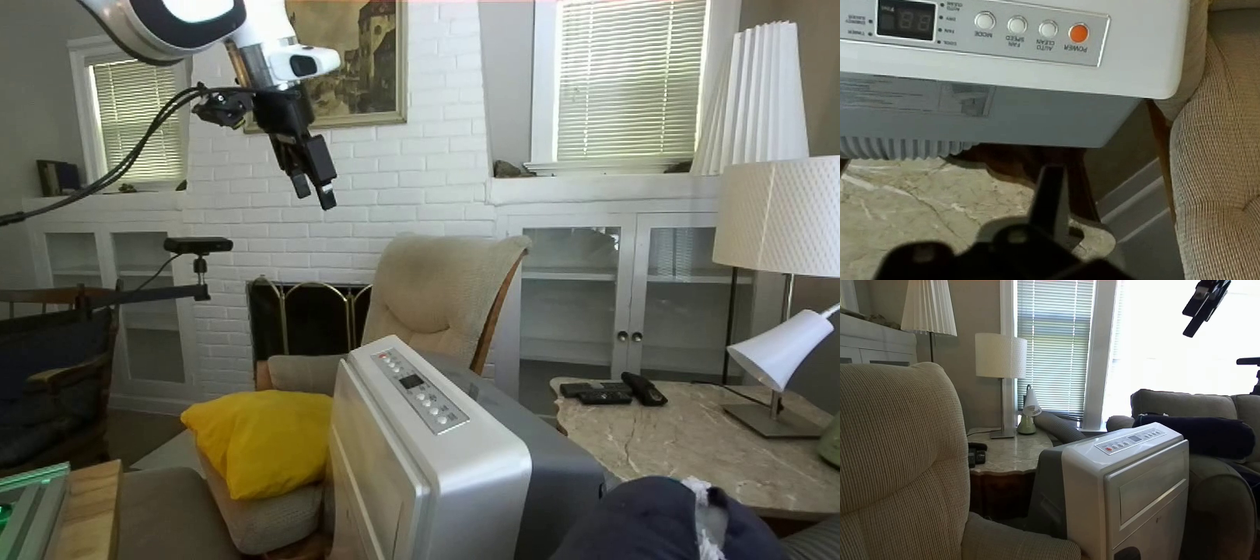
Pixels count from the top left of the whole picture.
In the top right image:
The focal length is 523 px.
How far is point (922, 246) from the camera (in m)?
0.106
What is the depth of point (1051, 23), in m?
0.430
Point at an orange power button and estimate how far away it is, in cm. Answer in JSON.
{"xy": [1079, 32], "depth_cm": 44.2}
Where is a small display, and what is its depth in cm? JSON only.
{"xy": [906, 19], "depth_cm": 39.5}
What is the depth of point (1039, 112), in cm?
51.9
